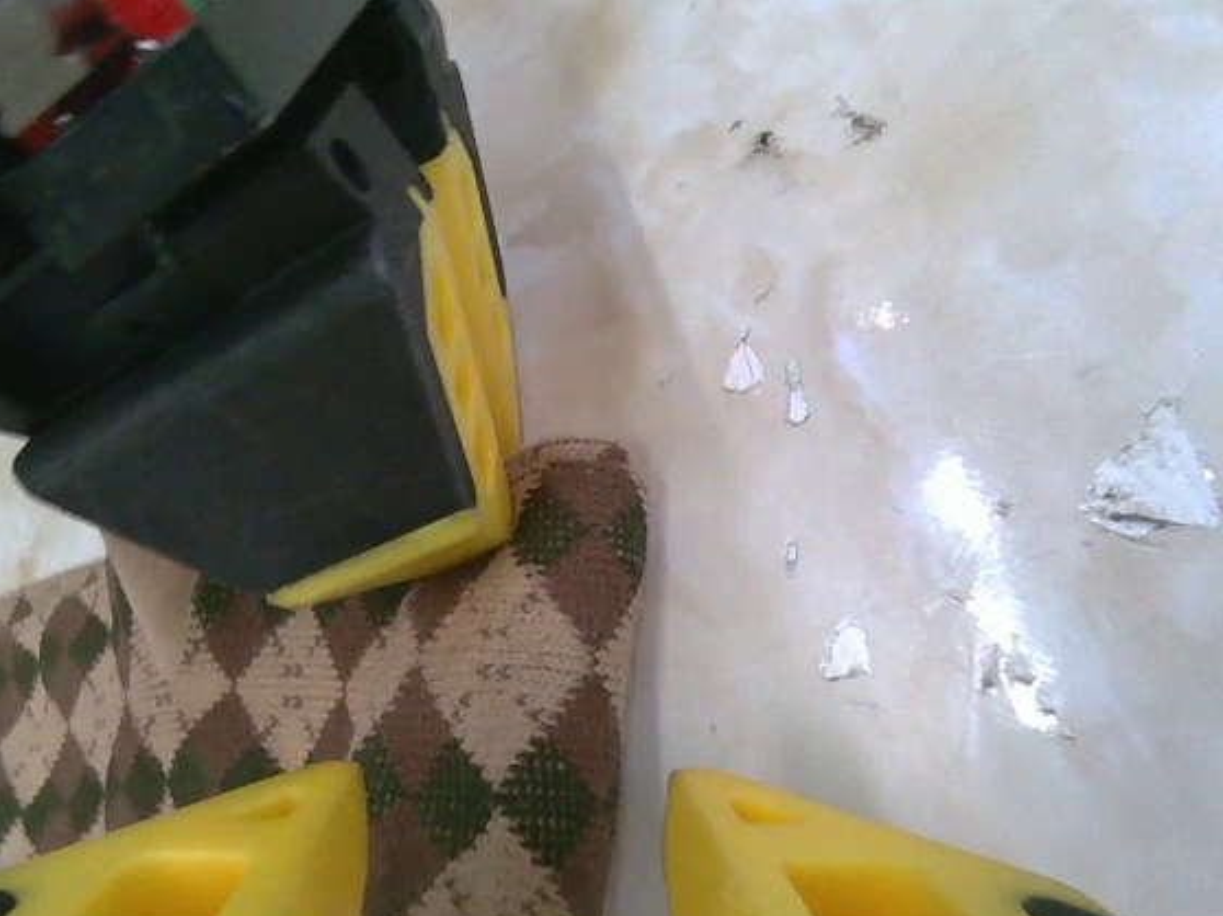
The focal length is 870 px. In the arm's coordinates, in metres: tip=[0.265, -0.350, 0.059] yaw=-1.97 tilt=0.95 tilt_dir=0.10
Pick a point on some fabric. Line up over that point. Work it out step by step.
Fabric: at (126, 691)
Spot straight below the gripper: (614, 810)
Gap right in the image ~ -0.118 m
Gap up in the image ~ 0.022 m
Image right, in the arm's axes = (cos(yaw), sin(yaw)) = (cos(-1.97), sin(-1.97)) = (-0.389, -0.921)
Image up, in the arm's axes = (-sin(yaw), cos(yaw)) = (0.921, -0.389)
Move = gap right * image right + gap up * image up = -0.118 * (-0.389, -0.921) + 0.022 * (0.921, -0.389) = (0.066, 0.100) m
New position = tip + move = (0.265, -0.350) + (0.066, 0.100) = (0.331, -0.250) m
Length of the move = sqrt(0.066**2 + 0.100**2) = 0.120 m
Lined up before moving (within 0.02 m)? 0.120 >= 0.02, so no
